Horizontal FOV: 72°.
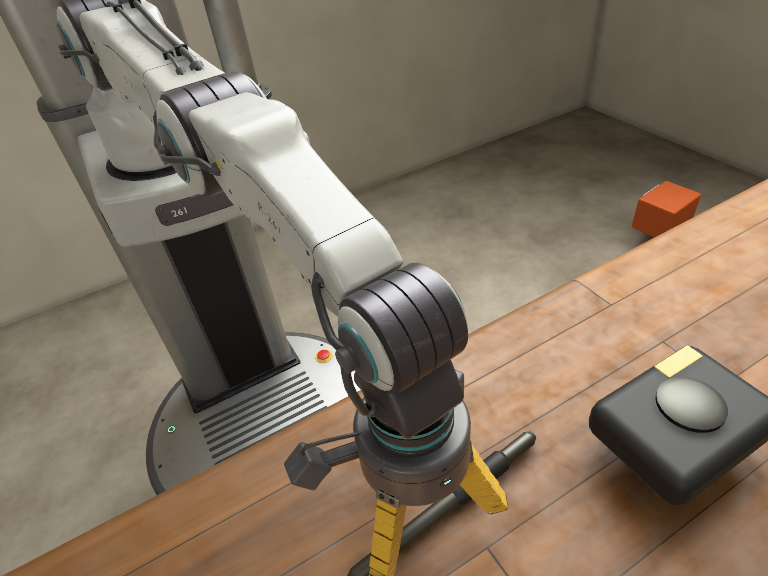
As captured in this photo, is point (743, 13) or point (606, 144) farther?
point (606, 144)

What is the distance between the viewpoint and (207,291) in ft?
3.811

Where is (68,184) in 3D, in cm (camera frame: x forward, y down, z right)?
(187.0, -36.3, -110.7)

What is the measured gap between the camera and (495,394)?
2.027ft

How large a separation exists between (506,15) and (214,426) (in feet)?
7.054

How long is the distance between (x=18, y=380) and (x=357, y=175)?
1.544m

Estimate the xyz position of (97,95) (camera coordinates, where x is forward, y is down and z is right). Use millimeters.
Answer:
(718, -259, -386)

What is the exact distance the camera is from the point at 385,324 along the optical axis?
29.5 cm

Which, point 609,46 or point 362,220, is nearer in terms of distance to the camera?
point 362,220

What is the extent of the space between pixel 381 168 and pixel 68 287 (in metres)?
1.411

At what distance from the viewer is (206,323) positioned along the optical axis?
120.7 cm

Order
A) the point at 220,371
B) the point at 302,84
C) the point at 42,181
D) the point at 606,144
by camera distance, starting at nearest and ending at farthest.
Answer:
the point at 220,371
the point at 42,181
the point at 302,84
the point at 606,144

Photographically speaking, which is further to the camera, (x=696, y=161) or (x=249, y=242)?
(x=696, y=161)

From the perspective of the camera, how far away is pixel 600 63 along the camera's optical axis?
9.175ft

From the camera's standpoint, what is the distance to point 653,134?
268.2cm

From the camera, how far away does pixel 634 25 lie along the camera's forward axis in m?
2.545

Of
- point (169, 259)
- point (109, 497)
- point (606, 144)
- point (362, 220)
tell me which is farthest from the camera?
point (606, 144)

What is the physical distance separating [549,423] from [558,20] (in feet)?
8.343

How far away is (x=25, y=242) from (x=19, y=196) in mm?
178

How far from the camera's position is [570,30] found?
8.677ft

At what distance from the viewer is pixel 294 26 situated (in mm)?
1965

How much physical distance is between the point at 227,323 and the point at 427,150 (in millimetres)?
1661

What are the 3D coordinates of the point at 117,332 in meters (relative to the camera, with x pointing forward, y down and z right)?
(1.942, 0.162, -0.971)
